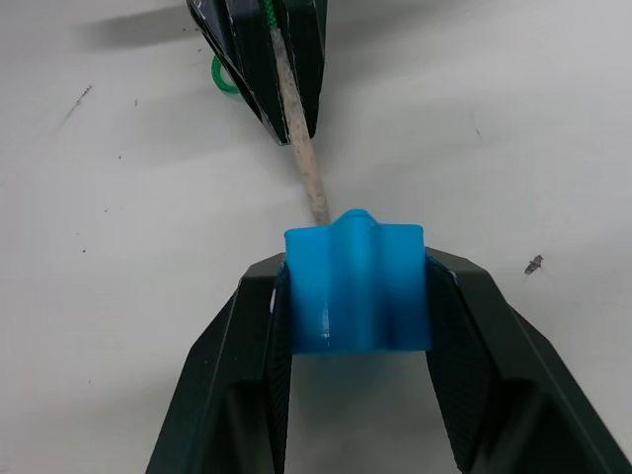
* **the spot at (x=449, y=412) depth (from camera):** 0.074 metres
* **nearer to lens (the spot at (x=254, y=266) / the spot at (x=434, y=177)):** The spot at (x=254, y=266)
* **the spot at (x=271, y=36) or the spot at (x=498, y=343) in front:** The spot at (x=498, y=343)
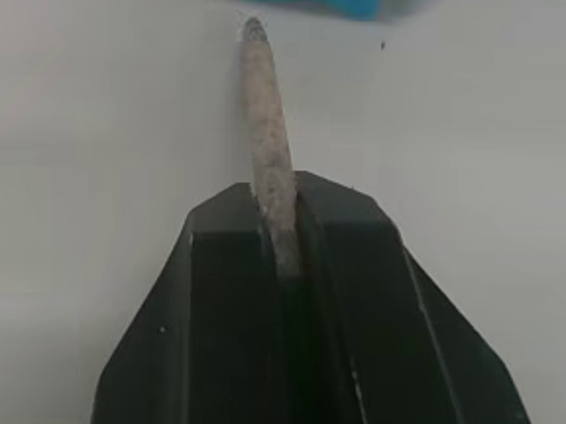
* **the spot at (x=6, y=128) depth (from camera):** 0.117 metres
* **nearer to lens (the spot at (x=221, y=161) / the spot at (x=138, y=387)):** The spot at (x=138, y=387)
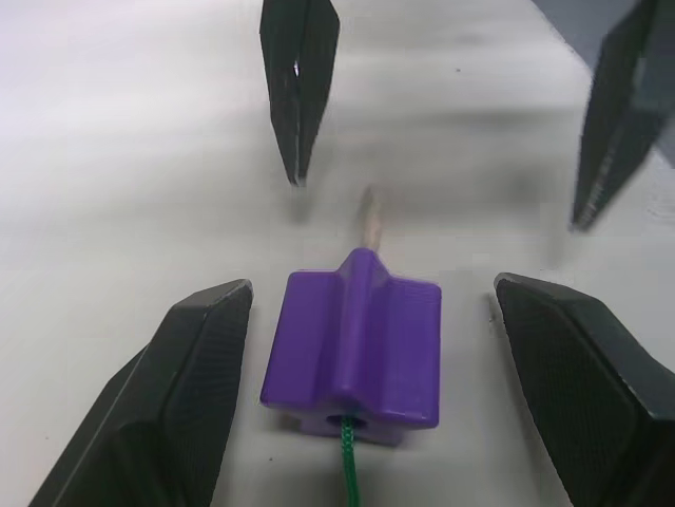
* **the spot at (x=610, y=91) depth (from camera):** 0.090 metres
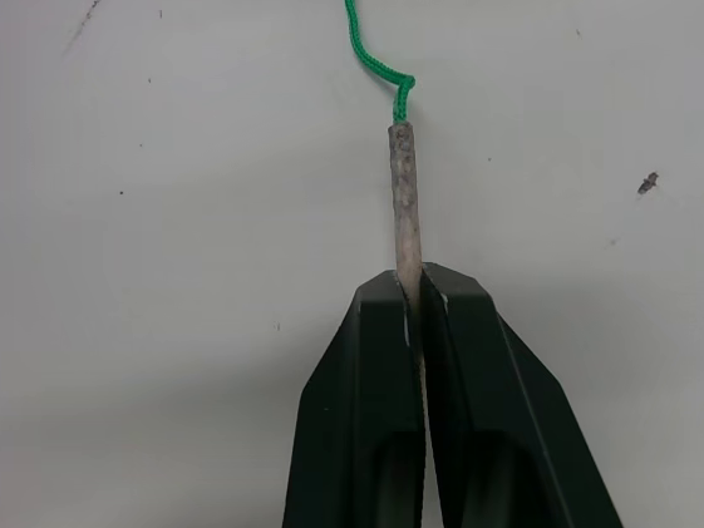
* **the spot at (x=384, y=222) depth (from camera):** 0.108 metres
